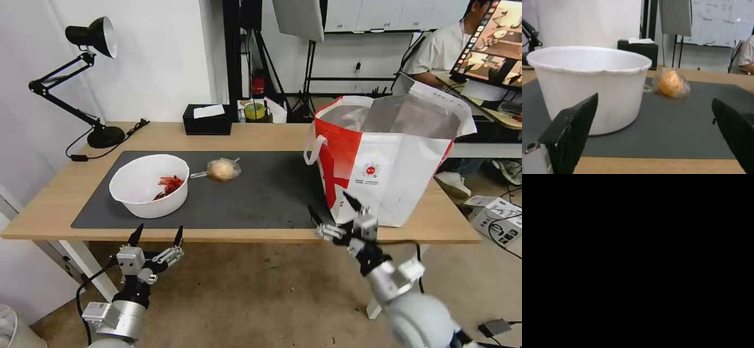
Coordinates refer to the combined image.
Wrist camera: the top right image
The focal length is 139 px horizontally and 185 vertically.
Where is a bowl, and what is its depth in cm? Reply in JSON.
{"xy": [590, 83], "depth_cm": 19.8}
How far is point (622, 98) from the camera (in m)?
0.231
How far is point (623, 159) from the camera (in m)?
0.215
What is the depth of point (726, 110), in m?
0.103
